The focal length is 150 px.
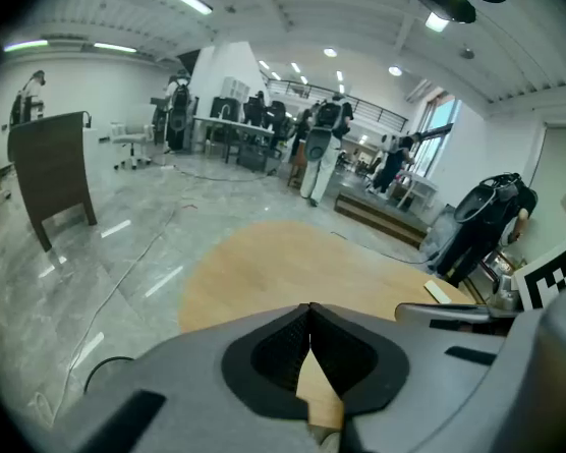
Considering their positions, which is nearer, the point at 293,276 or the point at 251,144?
the point at 293,276

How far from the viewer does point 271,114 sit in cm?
284.8

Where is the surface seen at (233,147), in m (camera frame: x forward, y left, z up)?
(3.014, 1.055, 1.641)

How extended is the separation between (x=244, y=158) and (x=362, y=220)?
2478 mm

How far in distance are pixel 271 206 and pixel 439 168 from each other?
3691 millimetres

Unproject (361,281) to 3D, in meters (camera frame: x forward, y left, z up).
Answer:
(0.344, -0.195, -0.140)

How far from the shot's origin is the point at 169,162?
2.138 m

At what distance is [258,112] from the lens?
2986 millimetres

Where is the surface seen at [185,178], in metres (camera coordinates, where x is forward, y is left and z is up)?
(1.751, 1.204, 0.583)

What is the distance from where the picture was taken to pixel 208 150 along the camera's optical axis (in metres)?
2.996

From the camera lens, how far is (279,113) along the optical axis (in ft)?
9.205

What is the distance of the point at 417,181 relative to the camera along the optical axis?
7.051ft

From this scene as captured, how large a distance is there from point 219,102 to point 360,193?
3526 mm

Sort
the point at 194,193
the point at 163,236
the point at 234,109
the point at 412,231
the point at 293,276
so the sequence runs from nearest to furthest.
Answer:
the point at 293,276 → the point at 163,236 → the point at 194,193 → the point at 412,231 → the point at 234,109

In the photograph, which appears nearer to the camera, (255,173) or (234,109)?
(255,173)

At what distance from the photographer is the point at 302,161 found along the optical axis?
2.250 m

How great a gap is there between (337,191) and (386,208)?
2.970ft

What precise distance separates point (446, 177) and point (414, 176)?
86.2 centimetres

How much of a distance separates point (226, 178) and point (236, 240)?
6.400ft

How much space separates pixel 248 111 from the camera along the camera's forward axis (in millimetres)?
3018

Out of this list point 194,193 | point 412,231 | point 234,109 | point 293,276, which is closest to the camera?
point 293,276

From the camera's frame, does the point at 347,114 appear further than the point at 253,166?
No

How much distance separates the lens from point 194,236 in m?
0.984
